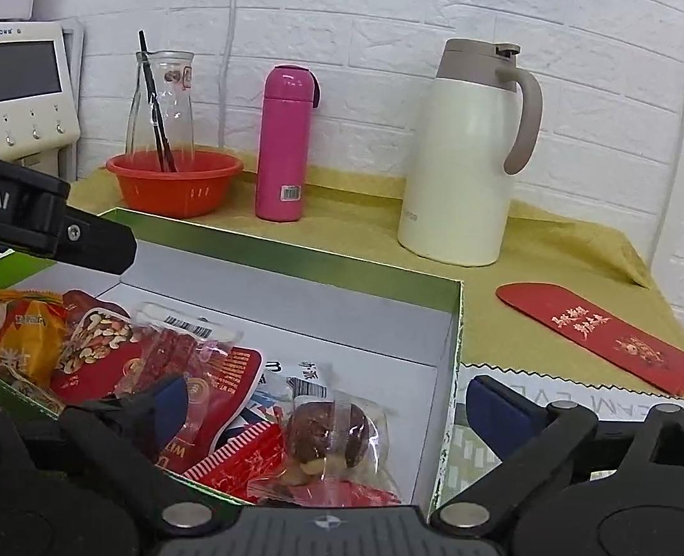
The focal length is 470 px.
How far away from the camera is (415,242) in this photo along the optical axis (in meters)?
0.559

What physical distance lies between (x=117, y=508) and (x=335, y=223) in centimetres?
57.9

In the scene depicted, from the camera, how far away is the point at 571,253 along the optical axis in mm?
593

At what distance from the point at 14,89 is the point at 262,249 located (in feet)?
1.840

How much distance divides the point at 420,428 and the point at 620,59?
56.5 centimetres

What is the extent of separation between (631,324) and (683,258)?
269 millimetres

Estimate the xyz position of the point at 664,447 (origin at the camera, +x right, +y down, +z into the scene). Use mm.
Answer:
(67, 35, 76)

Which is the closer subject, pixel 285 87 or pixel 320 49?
pixel 285 87

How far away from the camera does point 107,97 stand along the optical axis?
2.279ft

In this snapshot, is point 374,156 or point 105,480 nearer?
point 105,480

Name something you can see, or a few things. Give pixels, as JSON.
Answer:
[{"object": "green box", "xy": [455, 332]}, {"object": "wrapped brown pastry", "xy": [328, 430]}]

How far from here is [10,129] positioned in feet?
1.811

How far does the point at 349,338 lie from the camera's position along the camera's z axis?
13.24 inches

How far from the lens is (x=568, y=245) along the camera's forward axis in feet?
1.946

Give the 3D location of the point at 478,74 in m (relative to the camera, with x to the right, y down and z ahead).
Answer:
(0.153, -0.223, 0.473)

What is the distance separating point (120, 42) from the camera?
65.3 centimetres

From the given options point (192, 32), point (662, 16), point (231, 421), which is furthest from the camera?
point (192, 32)

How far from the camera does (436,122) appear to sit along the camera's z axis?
512 millimetres
